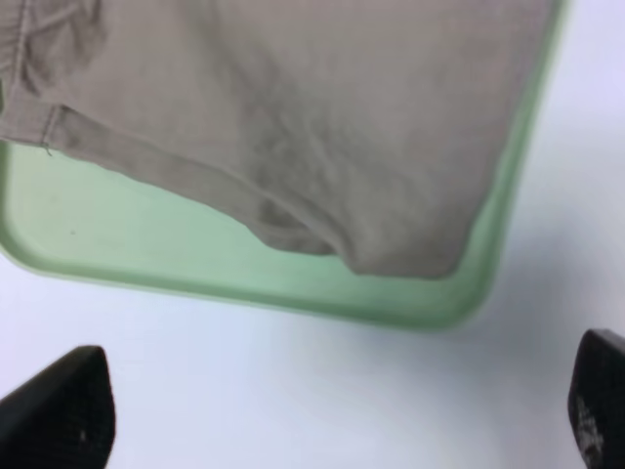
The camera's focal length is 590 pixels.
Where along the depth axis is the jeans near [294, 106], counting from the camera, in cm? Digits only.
30.9

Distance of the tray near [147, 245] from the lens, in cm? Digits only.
32.3

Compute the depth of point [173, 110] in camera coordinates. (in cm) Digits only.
30.3

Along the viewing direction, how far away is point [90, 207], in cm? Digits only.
31.7

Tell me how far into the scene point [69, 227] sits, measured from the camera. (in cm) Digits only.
31.8

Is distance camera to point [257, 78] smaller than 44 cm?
Yes

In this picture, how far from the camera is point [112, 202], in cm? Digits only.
31.7

